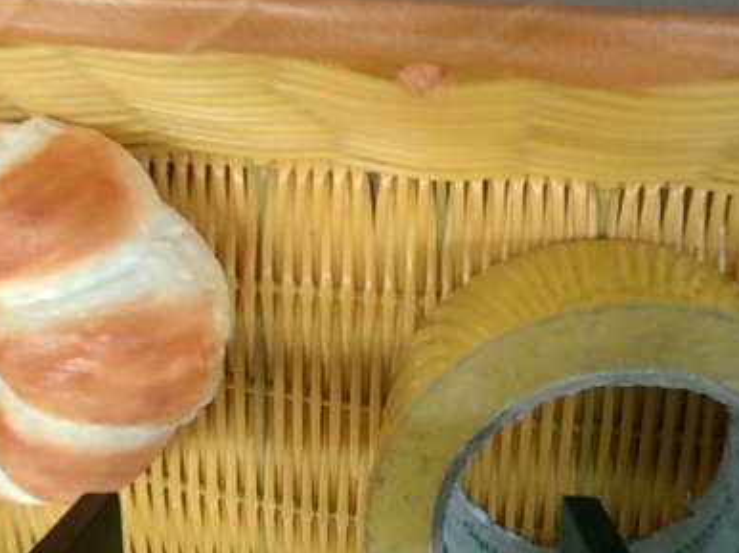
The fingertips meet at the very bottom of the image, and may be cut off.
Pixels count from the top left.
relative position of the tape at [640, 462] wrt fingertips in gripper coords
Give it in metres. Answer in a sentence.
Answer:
Expressed in the hand's own frame, the displacement to the tape at [640, 462] is 0.081 m right, 0.002 m up and 0.043 m forward.
